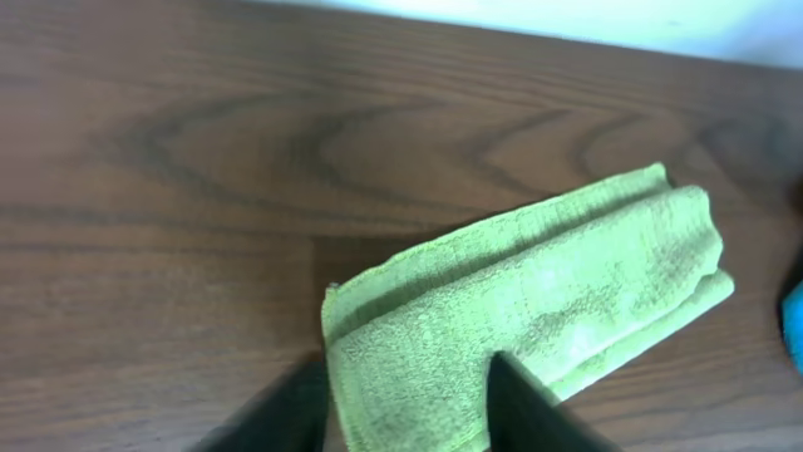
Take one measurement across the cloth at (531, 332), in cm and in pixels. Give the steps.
Real span ≈ 12.4 cm
Edge pixels: (487, 218), (557, 397)
Apparent span = √((557 - 487)² + (397 - 218)²) = 192 px
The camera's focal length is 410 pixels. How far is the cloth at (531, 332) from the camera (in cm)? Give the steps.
Distance from the camera = focal length · real span / apparent span = 410 · 12.4 / 192 = 26.5 cm
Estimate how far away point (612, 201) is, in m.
0.313
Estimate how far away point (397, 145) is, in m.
0.266
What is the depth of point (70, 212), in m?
0.200
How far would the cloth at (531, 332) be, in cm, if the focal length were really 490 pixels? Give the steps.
Distance from the camera = focal length · real span / apparent span = 490 · 12.4 / 192 = 31.6 cm
